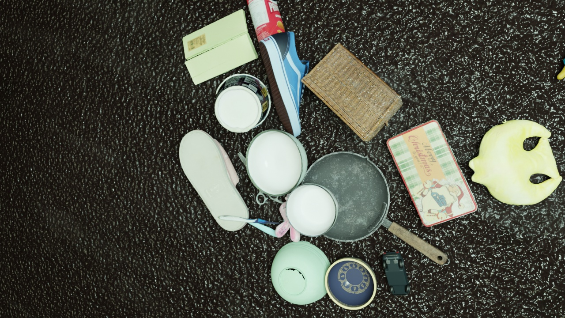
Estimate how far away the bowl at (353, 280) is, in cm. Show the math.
Opposite edges: (350, 257), (350, 309)
Real size across the view ≈ 11.8 cm
Apparent size = 309 − 257 = 52 px
Focal length ≈ 410 px
Depth = focal length × real size ÷ apparent size = 410 × 11.8 ÷ 52 = 93.0 cm
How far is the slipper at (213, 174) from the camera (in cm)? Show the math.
Opposite edges: (186, 133), (245, 225)
Real size across the view ≈ 27.4 cm
Apparent size = √((245 − 186)² + (225 − 133)²) = 109 px
Depth = focal length × real size ÷ apparent size = 410 × 27.4 ÷ 109 = 103.1 cm
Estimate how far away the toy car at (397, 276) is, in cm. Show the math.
Opposite edges: (390, 252), (400, 295)
Real size across the view ≈ 9.5 cm
Apparent size = √((400 − 390)² + (295 − 252)²) = 44 px
Depth = focal length × real size ÷ apparent size = 410 × 9.5 ÷ 44 = 88.5 cm
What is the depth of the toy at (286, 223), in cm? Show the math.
Opposite edges: (282, 203), (298, 241)
Real size across the view ≈ 9.8 cm
Apparent size = √((298 − 282)² + (241 − 203)²) = 41 px
Depth = focal length × real size ÷ apparent size = 410 × 9.8 ÷ 41 = 98.0 cm
